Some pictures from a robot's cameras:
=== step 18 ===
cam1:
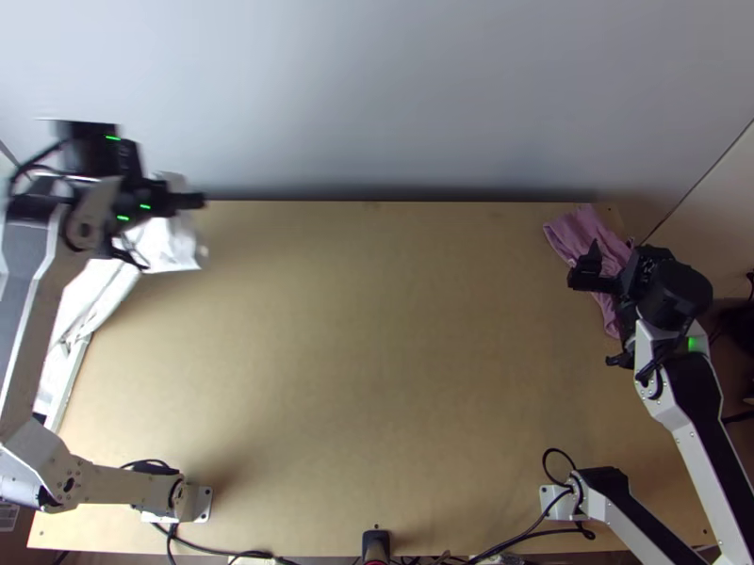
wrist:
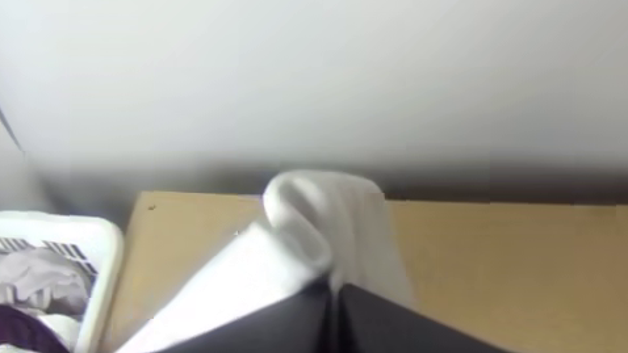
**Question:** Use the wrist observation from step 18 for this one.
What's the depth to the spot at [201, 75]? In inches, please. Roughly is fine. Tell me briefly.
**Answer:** The depth of the spot at [201, 75] is 23 inches.

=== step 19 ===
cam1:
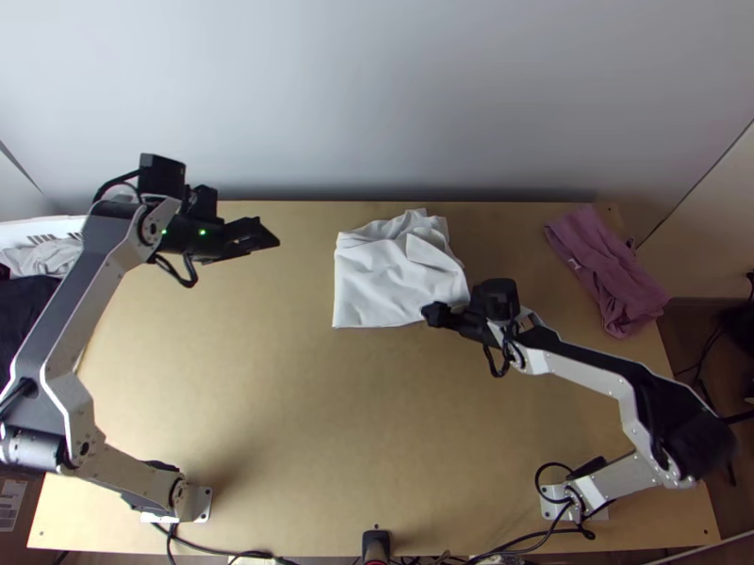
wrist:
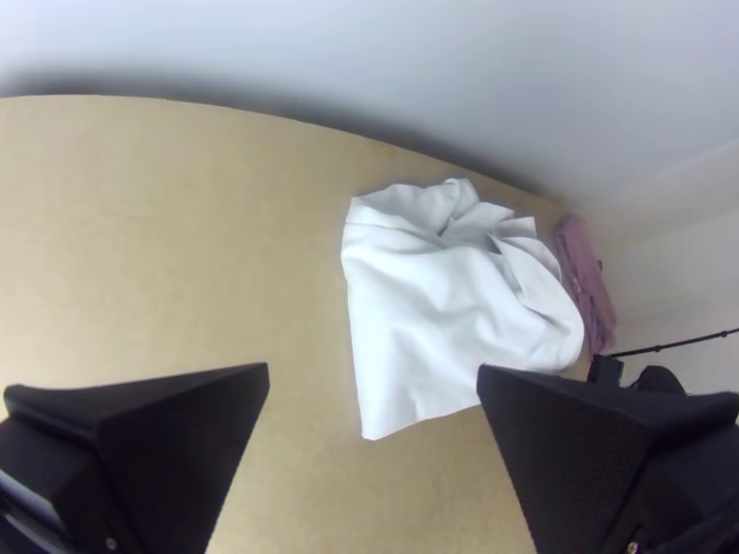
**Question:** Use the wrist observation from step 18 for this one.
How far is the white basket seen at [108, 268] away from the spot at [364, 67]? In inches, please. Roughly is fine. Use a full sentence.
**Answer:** In the real scene, the white basket seen at [108, 268] and the spot at [364, 67] are separated by 15 inches, point to point.

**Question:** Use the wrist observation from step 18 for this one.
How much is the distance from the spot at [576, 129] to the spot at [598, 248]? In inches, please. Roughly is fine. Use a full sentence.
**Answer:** The distance from the spot at [576, 129] to the spot at [598, 248] is 7 inches.

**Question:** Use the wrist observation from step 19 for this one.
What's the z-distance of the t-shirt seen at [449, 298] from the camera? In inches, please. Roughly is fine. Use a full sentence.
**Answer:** The camera is separated from the t-shirt seen at [449, 298] by 15 inches.

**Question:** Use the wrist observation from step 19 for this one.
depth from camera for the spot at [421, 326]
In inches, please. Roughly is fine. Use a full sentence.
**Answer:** The camera sees the spot at [421, 326] at a depth of 14 inches.

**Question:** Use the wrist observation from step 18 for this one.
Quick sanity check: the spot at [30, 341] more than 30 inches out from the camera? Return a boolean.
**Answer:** False

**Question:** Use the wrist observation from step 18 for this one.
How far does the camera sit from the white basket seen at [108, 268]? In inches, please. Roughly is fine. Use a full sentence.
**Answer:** The range from the camera to the white basket seen at [108, 268] is 19 inches.

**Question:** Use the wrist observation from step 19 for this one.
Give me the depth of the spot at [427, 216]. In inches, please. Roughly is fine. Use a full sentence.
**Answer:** The photo places the spot at [427, 216] at a depth of 17 inches.

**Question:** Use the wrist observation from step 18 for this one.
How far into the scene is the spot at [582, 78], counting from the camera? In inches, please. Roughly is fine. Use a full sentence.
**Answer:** The camera sees the spot at [582, 78] at a depth of 19 inches.

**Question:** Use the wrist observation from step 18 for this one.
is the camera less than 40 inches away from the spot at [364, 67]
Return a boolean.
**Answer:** True

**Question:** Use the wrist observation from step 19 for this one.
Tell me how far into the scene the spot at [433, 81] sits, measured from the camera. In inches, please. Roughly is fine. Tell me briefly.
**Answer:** The camera depth at the spot at [433, 81] is 19 inches.

